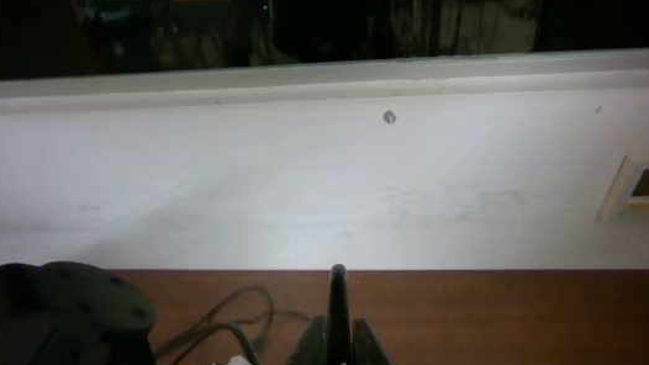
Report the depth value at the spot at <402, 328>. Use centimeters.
Close to 66.1 centimeters.
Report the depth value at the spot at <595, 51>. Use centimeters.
Close to 52.9 centimeters.
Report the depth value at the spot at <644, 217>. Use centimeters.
Close to 61.7 centimeters.
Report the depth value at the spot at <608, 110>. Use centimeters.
Close to 50.9 centimeters.
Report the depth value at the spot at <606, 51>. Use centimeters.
Close to 52.4 centimeters.
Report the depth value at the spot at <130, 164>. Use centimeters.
Close to 64.7 centimeters.
